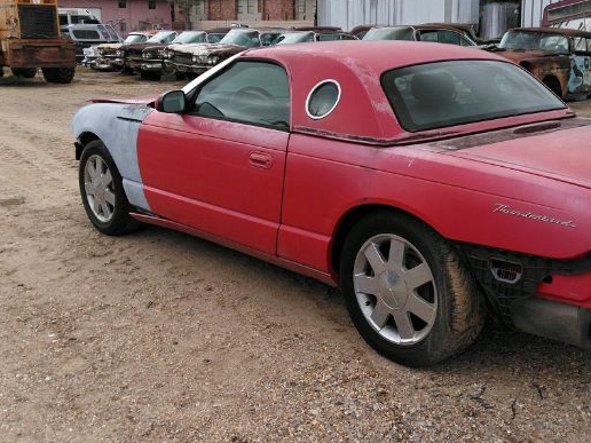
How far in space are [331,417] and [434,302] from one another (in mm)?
693

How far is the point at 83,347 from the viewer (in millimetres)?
3825

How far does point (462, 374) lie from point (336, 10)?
33.1m

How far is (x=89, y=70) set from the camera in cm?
2622

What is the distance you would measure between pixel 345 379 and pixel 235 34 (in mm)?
18355

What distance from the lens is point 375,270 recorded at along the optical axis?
348 cm

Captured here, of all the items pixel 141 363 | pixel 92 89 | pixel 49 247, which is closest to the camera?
pixel 141 363

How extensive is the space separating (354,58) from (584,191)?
61.0 inches

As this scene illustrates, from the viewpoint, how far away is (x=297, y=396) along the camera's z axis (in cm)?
328

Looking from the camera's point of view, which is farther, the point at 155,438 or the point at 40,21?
the point at 40,21

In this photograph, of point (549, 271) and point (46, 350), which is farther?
point (46, 350)

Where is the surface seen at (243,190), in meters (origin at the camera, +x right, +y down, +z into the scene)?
(-0.30, -0.18, 4.14)

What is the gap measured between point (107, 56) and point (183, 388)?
69.7ft

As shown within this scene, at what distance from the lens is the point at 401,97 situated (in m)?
3.66

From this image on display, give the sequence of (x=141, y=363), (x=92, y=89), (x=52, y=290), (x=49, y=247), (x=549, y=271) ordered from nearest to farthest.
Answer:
1. (x=549, y=271)
2. (x=141, y=363)
3. (x=52, y=290)
4. (x=49, y=247)
5. (x=92, y=89)

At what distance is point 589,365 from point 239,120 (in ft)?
7.72

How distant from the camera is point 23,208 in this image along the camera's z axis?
260 inches

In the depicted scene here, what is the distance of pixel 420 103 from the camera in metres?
3.69

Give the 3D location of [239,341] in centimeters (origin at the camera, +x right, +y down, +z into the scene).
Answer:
(-29, 63, 382)

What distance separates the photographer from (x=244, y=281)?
464cm

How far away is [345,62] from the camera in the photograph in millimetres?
3800

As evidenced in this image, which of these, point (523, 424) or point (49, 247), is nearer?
point (523, 424)

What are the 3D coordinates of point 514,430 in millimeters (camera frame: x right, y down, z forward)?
(917, 874, 2966)
